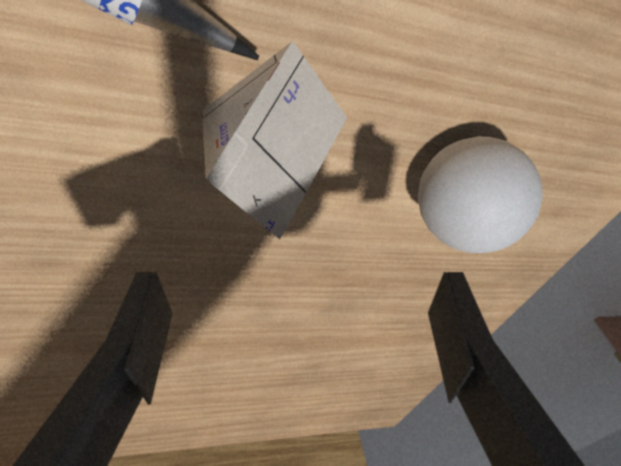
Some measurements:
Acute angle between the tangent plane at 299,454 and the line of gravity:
0°
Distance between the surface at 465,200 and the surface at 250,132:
90 mm
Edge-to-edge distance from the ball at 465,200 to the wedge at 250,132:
44 mm
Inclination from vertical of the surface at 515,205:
55°
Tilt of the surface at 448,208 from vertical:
27°
